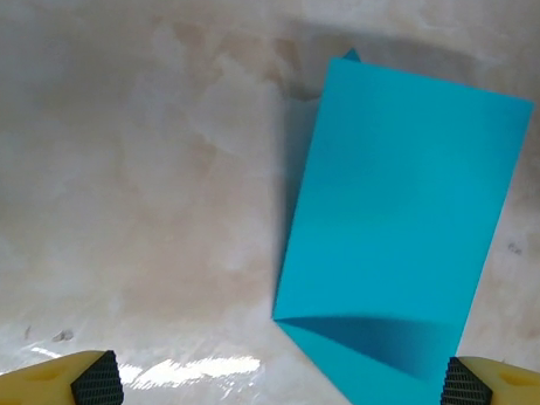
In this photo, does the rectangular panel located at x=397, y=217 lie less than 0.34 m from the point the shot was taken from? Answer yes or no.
Yes

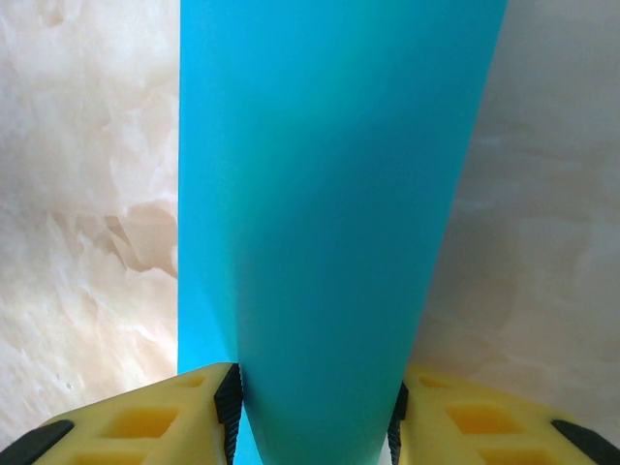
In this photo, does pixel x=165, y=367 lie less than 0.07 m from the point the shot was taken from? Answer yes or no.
No

